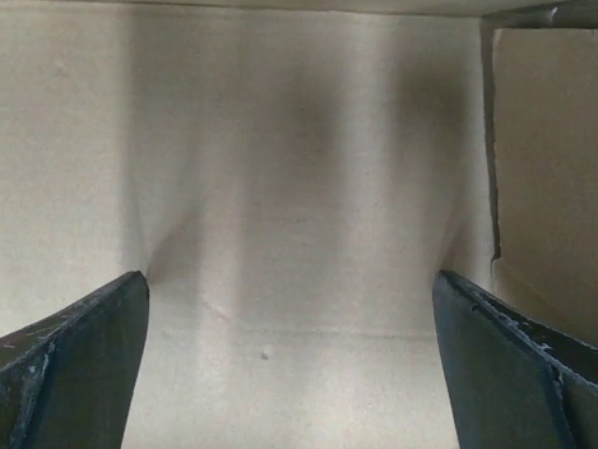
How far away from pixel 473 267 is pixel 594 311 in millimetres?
47

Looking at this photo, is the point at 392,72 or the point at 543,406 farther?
the point at 392,72

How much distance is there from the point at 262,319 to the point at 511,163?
3.15 inches

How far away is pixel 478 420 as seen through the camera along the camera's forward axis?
11.2 centimetres

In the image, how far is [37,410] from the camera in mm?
85

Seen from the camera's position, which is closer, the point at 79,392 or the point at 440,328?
the point at 79,392

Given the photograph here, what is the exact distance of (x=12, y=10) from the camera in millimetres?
134

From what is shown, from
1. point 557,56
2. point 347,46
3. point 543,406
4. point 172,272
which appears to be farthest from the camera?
point 172,272

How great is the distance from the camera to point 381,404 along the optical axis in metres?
0.168

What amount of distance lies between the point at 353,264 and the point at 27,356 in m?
0.088

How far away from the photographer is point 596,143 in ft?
0.320

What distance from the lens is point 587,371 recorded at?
8.3cm

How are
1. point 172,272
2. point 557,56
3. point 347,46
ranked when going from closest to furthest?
point 557,56 → point 347,46 → point 172,272

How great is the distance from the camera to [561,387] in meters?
0.078

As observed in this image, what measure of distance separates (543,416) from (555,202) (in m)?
0.048

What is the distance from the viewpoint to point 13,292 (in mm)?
161

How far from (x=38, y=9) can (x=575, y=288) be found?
139 mm

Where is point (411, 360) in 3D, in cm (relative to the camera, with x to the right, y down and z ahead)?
(3.3, 4.0, 16.2)

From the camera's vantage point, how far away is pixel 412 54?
132 mm

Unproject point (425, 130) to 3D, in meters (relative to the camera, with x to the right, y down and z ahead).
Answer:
(0.032, -0.024, 0.138)

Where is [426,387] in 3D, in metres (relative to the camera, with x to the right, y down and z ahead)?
(0.038, 0.048, 0.165)

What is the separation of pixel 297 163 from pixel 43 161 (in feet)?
0.223
